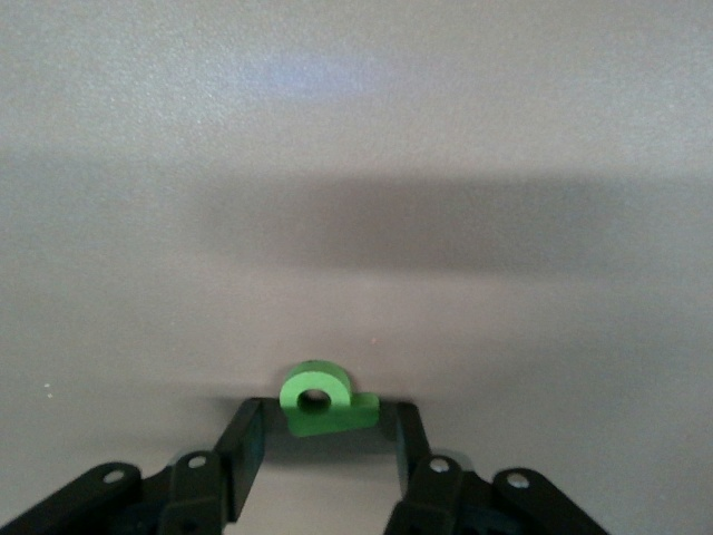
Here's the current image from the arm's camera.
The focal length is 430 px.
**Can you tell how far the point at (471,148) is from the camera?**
130 millimeters

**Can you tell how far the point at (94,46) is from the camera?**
126 millimeters

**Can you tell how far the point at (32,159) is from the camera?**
135 millimeters

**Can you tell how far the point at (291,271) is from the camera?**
141 millimeters

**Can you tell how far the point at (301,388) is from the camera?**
142 millimeters

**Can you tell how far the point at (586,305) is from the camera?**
141 millimeters

